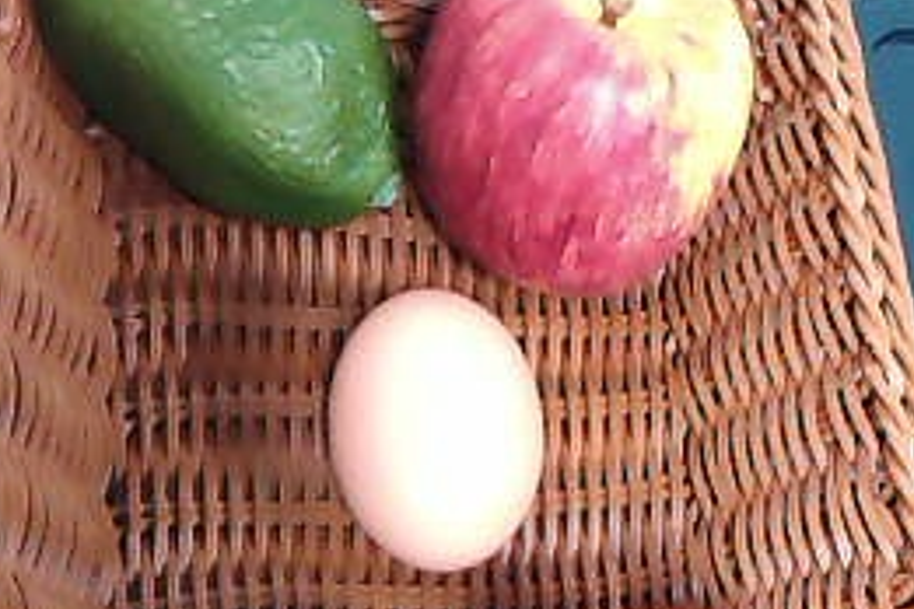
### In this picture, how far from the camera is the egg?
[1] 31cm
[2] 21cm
[1]

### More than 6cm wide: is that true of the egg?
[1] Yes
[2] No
[2]

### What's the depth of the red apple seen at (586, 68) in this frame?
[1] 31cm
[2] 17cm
[1]

